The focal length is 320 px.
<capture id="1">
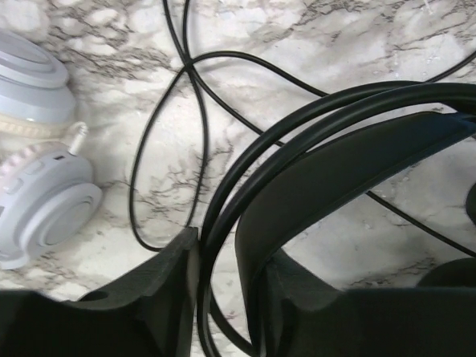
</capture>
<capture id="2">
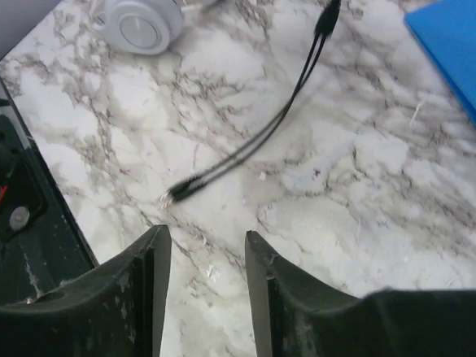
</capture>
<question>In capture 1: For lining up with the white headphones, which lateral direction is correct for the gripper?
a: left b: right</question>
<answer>a: left</answer>
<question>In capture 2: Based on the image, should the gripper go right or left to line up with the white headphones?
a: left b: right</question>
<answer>a: left</answer>
